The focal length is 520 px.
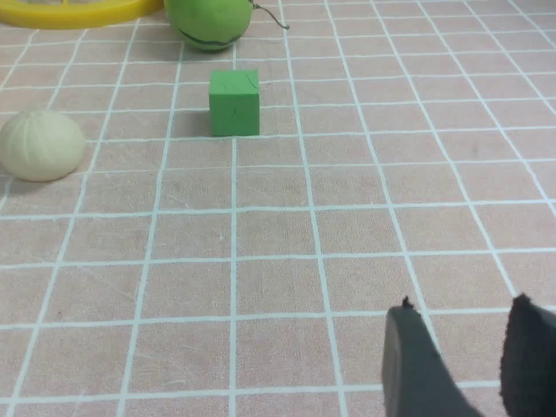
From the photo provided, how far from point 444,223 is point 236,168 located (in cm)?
13.7

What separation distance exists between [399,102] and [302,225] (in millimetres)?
160

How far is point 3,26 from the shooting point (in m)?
0.518

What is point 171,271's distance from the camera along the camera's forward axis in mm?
285

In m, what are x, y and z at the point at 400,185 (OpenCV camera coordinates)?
(0.079, -0.015, 0.342)

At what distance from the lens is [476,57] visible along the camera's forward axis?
0.472 meters

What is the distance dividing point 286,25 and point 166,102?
173mm

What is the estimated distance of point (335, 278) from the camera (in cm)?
28.4

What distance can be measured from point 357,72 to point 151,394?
1.057 ft

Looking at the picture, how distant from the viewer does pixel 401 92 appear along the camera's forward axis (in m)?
0.429

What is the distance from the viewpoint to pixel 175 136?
38.0cm

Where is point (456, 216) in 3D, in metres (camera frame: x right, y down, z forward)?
(0.107, 0.005, 0.321)

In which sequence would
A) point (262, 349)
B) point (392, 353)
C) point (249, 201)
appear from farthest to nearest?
point (249, 201) > point (262, 349) > point (392, 353)

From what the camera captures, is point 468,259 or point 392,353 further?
point 468,259

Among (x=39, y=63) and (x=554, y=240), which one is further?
(x=39, y=63)

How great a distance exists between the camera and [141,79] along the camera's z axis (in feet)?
1.445

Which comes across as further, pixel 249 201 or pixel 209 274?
pixel 249 201

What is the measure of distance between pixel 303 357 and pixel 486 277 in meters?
0.112

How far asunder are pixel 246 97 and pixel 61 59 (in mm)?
208

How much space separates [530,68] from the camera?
0.457m

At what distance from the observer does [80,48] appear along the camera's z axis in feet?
1.579

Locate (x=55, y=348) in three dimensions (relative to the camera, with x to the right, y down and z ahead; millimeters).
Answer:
(-107, 67, 248)

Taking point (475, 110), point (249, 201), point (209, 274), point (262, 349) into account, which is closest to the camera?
point (262, 349)
